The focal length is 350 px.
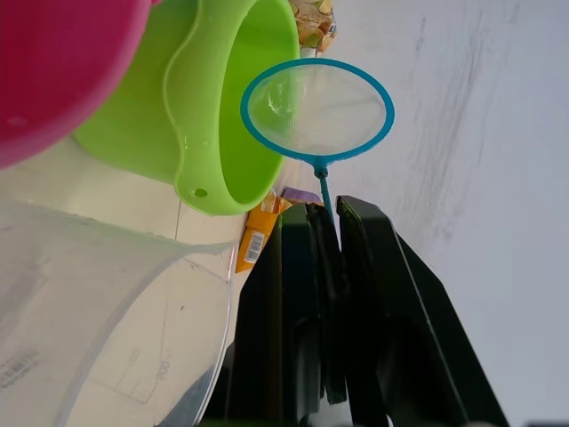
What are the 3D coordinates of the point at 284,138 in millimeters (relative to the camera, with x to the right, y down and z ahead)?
(-1, -34, 166)

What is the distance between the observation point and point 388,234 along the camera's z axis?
0.069 meters

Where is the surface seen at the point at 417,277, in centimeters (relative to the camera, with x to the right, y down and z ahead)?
(2.4, 1.2, 6.3)

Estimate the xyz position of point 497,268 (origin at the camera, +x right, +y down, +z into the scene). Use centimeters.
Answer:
(40.0, 10.8, 65.0)

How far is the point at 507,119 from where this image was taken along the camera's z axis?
0.613 meters

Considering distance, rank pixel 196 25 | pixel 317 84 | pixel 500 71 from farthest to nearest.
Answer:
pixel 500 71 > pixel 317 84 > pixel 196 25

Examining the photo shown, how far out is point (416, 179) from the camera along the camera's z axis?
0.669m

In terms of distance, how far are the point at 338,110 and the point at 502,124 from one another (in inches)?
22.49

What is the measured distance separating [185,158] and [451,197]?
1.994ft

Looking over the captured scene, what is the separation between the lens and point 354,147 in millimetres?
175

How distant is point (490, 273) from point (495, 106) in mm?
308

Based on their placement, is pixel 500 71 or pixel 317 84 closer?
pixel 317 84

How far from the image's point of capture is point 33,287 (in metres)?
0.107

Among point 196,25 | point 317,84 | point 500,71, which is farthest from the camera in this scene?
point 500,71

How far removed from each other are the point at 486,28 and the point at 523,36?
0.061 m

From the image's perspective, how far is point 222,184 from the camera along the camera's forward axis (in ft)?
0.574

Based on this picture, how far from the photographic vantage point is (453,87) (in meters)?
0.628

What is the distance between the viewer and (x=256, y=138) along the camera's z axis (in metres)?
0.161

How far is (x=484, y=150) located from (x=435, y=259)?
220mm

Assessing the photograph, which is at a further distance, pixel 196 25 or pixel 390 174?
pixel 390 174

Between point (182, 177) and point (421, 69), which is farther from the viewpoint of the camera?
point (421, 69)

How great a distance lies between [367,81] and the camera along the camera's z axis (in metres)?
0.196

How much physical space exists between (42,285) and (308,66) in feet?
0.525
